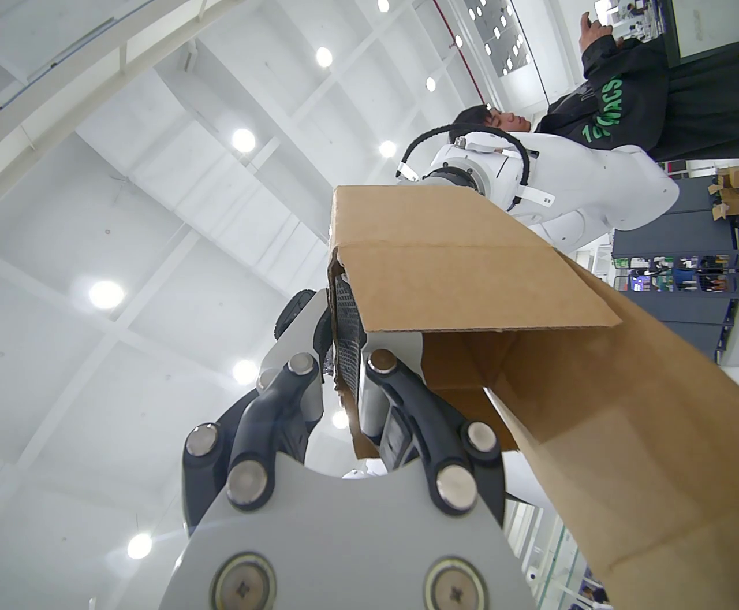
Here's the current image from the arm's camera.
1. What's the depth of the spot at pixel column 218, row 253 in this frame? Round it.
The camera is 303cm from the spot at pixel column 218, row 253.
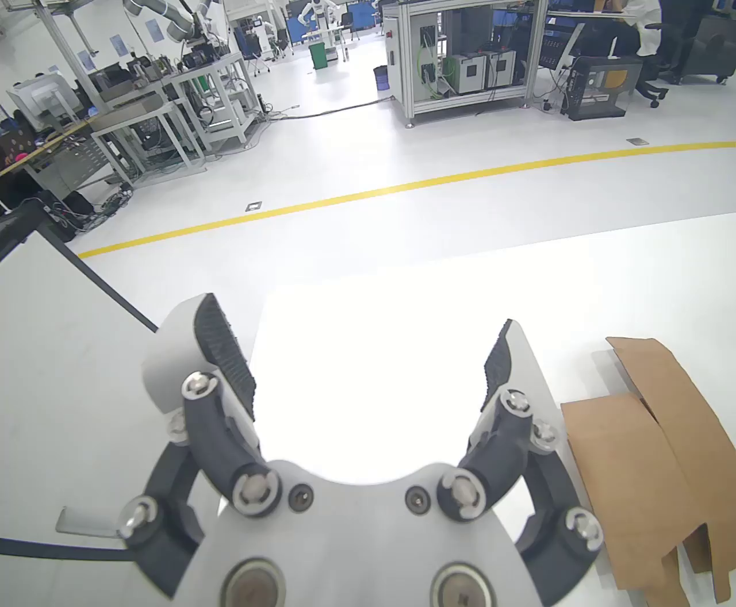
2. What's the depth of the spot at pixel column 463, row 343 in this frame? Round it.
The camera is 35cm from the spot at pixel column 463, row 343.
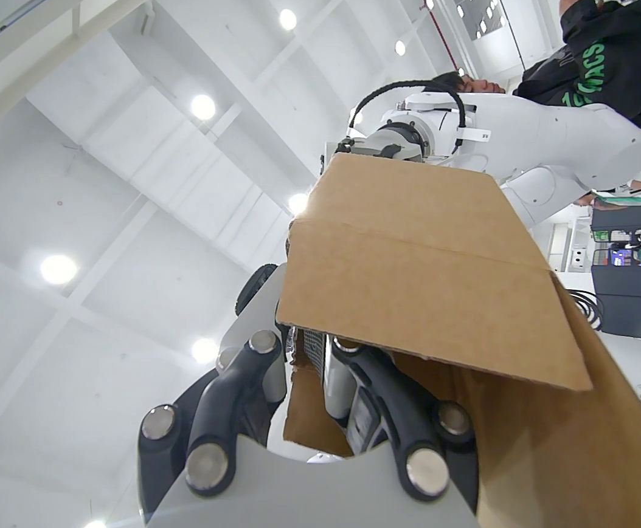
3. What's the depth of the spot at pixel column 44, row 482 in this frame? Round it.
The camera is 243cm from the spot at pixel column 44, row 482.
